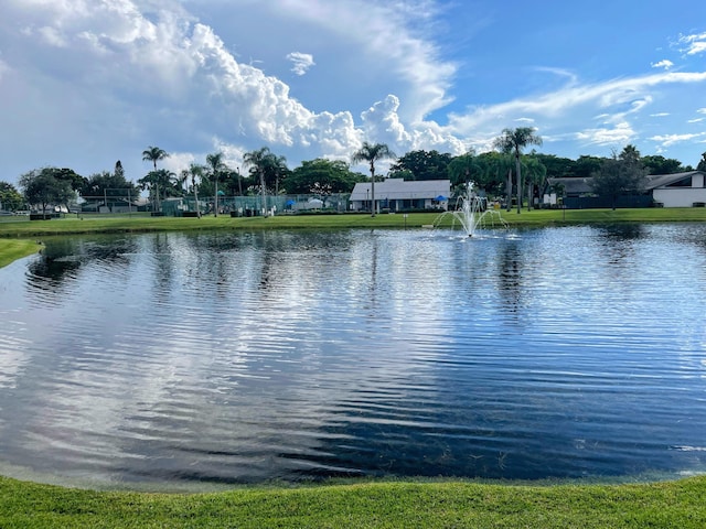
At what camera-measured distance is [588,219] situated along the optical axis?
5434 centimetres

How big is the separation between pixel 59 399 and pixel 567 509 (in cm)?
737

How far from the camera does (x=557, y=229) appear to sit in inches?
1687

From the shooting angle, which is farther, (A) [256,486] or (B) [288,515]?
(A) [256,486]

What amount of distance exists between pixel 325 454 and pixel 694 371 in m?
6.38

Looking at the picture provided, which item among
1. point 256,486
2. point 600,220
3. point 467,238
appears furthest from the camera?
point 600,220

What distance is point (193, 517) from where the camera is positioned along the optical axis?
4375 millimetres

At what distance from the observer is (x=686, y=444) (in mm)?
5945

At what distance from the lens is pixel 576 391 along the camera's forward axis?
25.2ft

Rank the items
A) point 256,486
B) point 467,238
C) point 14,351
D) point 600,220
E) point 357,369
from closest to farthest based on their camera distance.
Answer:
point 256,486 → point 357,369 → point 14,351 → point 467,238 → point 600,220

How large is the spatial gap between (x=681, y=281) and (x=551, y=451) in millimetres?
13438

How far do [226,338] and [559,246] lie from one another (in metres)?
22.9

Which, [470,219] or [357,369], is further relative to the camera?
[470,219]

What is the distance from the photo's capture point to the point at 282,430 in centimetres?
662

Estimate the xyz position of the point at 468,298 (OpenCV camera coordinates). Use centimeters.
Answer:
(332, 97, 1488)

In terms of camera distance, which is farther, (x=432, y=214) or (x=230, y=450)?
(x=432, y=214)

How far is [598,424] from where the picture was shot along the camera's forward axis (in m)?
6.53

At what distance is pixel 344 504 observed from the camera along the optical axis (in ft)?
14.7

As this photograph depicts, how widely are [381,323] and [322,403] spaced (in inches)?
194

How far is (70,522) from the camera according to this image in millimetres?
4301

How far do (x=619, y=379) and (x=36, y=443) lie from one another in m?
8.34

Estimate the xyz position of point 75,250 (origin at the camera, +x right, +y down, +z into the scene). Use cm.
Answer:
(-1882, -94, 3503)

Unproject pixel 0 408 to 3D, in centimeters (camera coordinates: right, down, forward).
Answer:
(-528, 216, 774)
